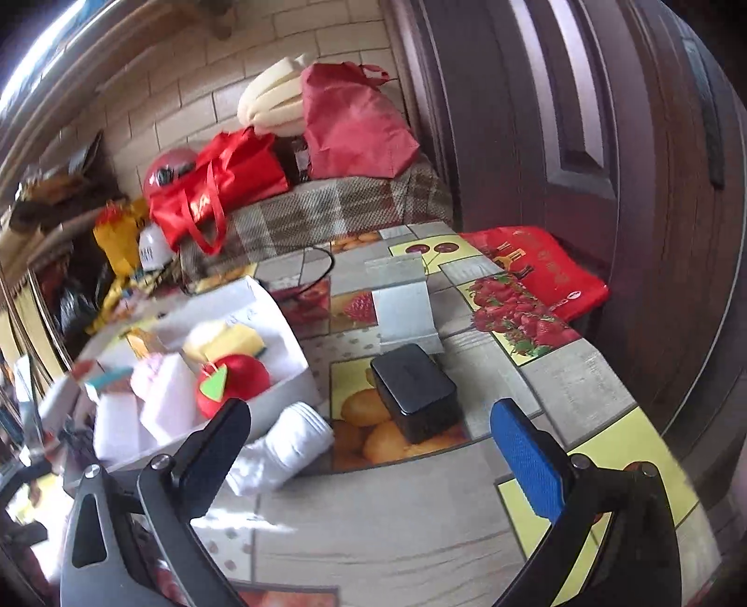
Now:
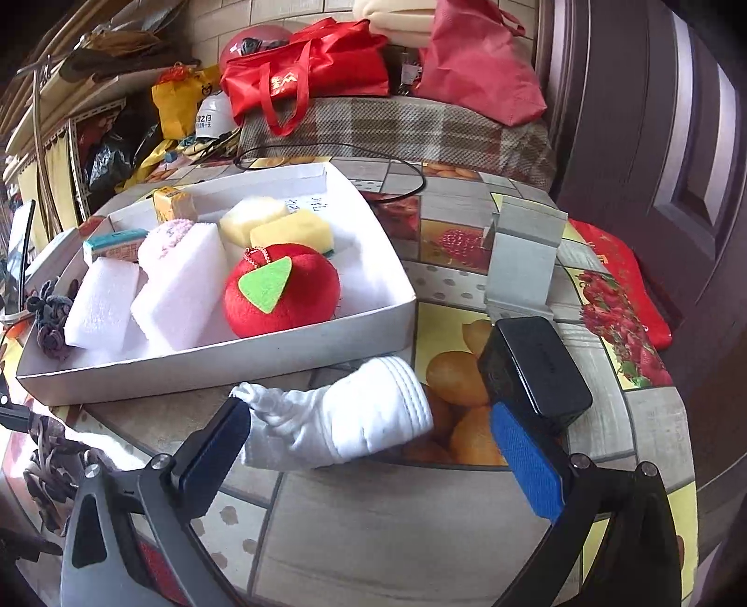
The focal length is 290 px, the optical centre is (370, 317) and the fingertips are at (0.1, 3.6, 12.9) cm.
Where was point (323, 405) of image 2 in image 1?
[267, 443]
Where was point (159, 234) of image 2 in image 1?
[142, 368]
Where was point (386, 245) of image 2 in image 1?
[291, 335]
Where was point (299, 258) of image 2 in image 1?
[232, 363]
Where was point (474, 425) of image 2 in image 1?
[381, 435]
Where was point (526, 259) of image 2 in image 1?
[402, 301]
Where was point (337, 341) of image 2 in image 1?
[271, 407]
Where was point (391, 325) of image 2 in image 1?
[302, 389]
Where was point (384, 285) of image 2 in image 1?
[300, 363]
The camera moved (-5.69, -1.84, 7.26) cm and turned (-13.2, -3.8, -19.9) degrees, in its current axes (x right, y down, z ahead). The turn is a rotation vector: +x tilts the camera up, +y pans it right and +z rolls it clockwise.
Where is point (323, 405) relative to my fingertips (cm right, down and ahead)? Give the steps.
Match in image 1: (267, 443)
Lens distortion: too large to triangulate
Estimated depth ≈ 11.5 cm
Right of the camera = (x − centre x) × depth / focal length = (323 − 370) × 11.5 / 290 = -1.9 cm
Down from the camera = (y − centre y) × depth / focal length = (405 − 317) × 11.5 / 290 = 3.5 cm
From the fingertips = (right, down, depth) − fingertips = (-1.9, 3.5, 11.5) − (0.1, 3.6, 12.9) = (-2.0, -0.1, -1.4) cm
Is that point where the fingertips would close? maybe
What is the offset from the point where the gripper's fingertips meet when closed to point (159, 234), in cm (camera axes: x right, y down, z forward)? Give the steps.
Match in image 1: (142, 368)
Lens distortion: too large to triangulate
Estimated depth ≈ 18.1 cm
Right of the camera ≈ -17.1 cm
Down from the camera ≈ -6.7 cm
From the fingertips = (right, down, depth) − fingertips = (-17.1, -6.7, 18.1) − (0.1, 3.6, 12.9) = (-17.2, -10.3, 5.2) cm
Is that point where the fingertips would close? no
